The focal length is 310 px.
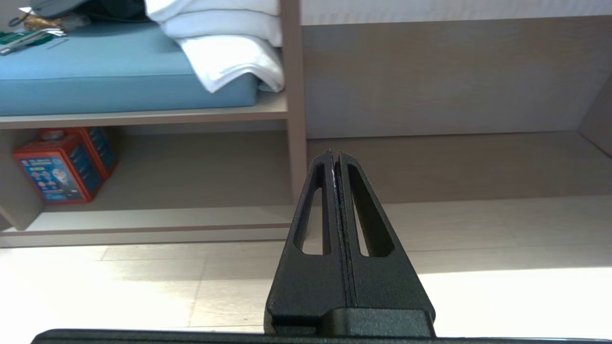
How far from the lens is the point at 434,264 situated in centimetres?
85.6

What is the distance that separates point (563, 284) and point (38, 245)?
1.483m

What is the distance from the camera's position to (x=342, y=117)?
1262 millimetres

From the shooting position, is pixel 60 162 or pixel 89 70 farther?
pixel 60 162

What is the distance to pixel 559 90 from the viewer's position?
1195 mm

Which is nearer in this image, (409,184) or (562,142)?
(409,184)

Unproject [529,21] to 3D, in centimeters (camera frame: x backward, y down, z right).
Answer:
(-102.8, -50.7, 73.2)

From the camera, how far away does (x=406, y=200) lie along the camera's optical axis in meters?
1.043

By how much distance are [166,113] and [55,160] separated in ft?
1.487

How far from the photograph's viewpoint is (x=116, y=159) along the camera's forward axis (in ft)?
3.649

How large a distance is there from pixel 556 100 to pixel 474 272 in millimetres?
859

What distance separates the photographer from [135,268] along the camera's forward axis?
34.07 inches

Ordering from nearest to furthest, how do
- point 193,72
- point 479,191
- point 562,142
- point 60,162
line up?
point 193,72 → point 60,162 → point 479,191 → point 562,142

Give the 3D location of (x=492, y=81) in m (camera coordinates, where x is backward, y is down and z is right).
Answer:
(-1.173, -0.349, 0.695)

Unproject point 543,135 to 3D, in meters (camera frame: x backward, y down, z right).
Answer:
(-1.282, -0.157, 0.972)

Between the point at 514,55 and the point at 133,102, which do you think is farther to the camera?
the point at 514,55

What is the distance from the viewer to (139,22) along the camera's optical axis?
860 mm

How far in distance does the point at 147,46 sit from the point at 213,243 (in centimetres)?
55.4

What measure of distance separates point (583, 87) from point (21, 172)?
1.931 m

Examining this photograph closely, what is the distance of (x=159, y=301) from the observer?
31.06 inches

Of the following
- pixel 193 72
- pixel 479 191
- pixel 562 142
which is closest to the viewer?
pixel 193 72

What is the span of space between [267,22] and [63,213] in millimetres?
835

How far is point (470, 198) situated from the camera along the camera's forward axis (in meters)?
1.038
